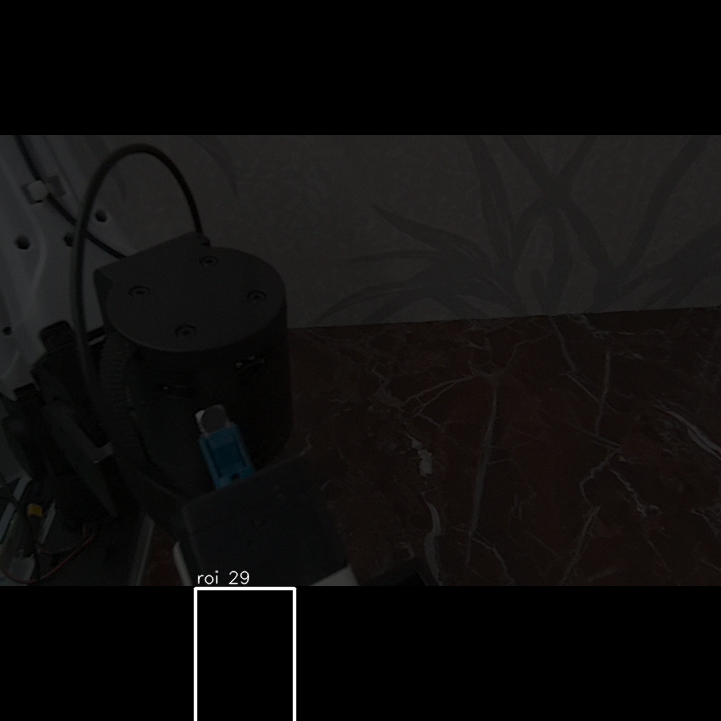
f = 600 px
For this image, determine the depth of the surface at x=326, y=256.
76.6 centimetres.

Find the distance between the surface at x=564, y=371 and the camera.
65.4 centimetres.

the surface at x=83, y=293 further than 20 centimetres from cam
Yes.

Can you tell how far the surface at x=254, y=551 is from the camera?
12.5 centimetres.

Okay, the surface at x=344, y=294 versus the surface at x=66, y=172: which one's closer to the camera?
The surface at x=66, y=172.

